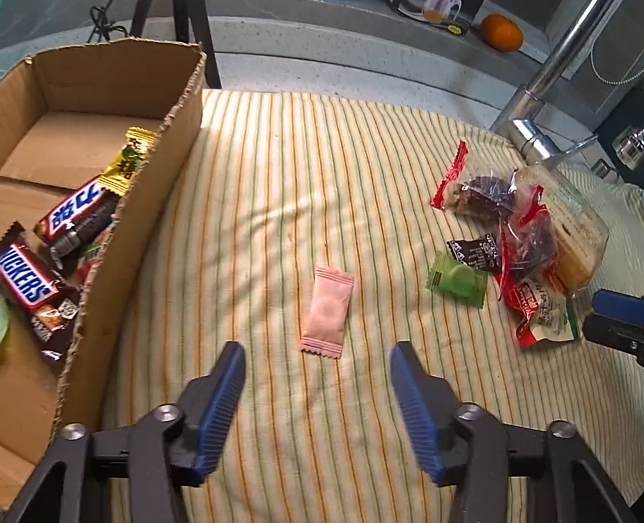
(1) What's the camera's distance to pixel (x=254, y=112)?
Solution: ~24.5 centimetres
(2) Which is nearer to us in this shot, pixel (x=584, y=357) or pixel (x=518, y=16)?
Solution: pixel (x=584, y=357)
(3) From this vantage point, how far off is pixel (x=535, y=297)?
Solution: ~20.8 centimetres
